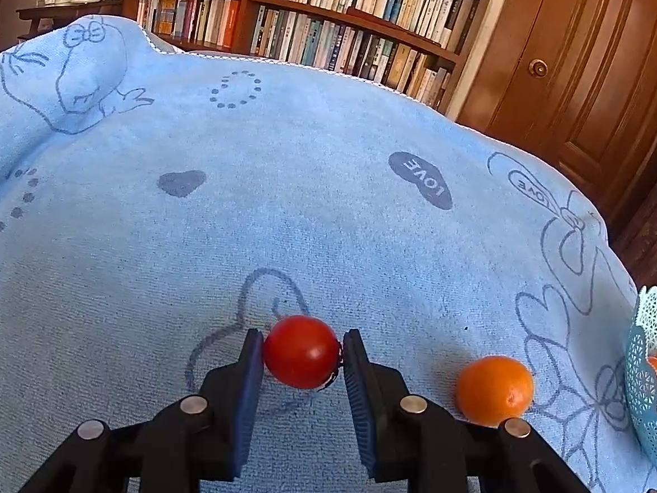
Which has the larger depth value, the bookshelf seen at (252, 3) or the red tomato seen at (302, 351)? the bookshelf
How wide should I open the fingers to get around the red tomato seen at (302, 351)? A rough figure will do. approx. 27 millimetres
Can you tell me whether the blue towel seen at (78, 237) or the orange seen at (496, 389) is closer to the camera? the orange
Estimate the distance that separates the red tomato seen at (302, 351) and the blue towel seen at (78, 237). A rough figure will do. approx. 137 millimetres
